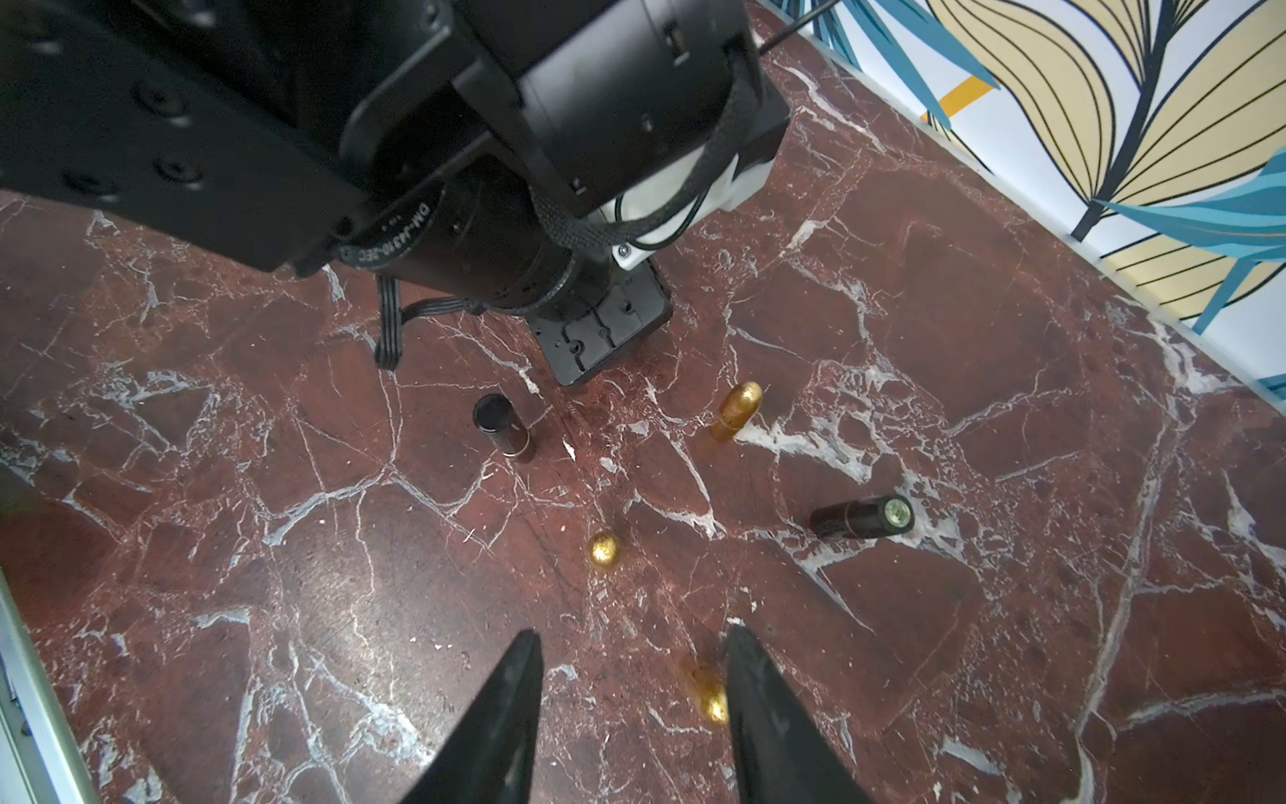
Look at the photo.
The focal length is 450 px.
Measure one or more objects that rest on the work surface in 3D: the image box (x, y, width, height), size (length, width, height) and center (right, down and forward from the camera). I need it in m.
1. dark cylindrical tube: [809, 494, 105, 45]; [0.019, 0.018, 0.079]; [0.119, 0.063, 0.261] m
2. dark cylindrical tube: [474, 393, 60, 70]; [0.020, 0.018, 0.081]; [-0.076, 0.020, 0.262] m
3. small gold object: [711, 381, 52, 61]; [0.016, 0.014, 0.072]; [0.054, 0.009, 0.279] m

